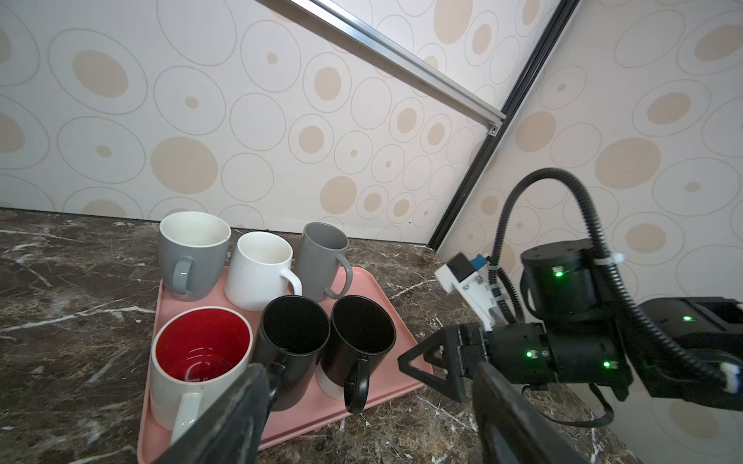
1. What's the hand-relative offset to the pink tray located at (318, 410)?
0.060 meters to the left; 0.244 meters down; 0.136 meters forward
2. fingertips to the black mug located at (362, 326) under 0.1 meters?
no
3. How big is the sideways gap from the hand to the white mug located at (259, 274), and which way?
0.152 meters to the left
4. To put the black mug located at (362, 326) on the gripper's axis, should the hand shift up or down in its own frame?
down
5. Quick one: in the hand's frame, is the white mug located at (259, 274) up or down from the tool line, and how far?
0.131 meters down
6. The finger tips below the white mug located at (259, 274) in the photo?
yes
